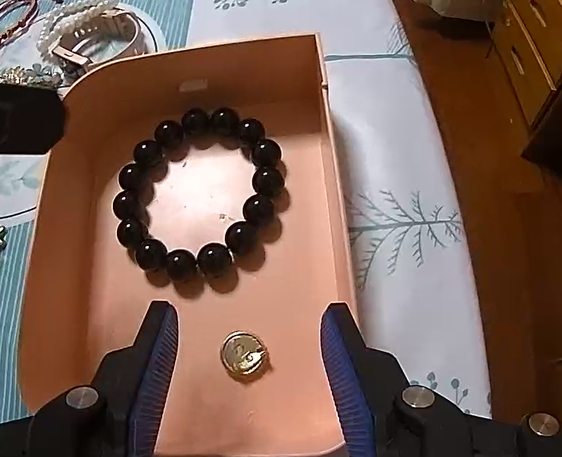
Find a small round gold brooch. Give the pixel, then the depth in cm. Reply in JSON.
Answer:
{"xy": [244, 355], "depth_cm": 17.7}

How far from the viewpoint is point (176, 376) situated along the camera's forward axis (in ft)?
0.588

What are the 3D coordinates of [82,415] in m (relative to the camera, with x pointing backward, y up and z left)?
(-0.071, -0.036, 0.037)

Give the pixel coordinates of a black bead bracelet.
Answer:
(202, 199)

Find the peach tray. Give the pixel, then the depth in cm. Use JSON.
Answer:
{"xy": [336, 178], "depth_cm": 16.6}

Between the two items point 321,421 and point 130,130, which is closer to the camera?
point 321,421

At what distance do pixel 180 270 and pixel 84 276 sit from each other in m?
0.052

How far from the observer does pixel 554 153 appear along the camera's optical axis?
36.28 inches

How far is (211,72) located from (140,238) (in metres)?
0.089

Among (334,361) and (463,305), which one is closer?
(334,361)

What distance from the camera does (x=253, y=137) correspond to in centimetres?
21.3

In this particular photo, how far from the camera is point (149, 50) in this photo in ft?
0.862

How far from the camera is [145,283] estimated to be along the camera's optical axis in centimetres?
19.7

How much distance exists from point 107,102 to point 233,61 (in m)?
0.070

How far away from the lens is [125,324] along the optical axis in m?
0.190

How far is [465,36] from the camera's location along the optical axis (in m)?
1.117

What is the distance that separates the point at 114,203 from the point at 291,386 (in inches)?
4.74

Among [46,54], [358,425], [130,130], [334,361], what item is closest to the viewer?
[358,425]

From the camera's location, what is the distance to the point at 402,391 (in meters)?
0.083

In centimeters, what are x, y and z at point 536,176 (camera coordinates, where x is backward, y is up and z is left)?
(-93.8, 12.1, -63.7)
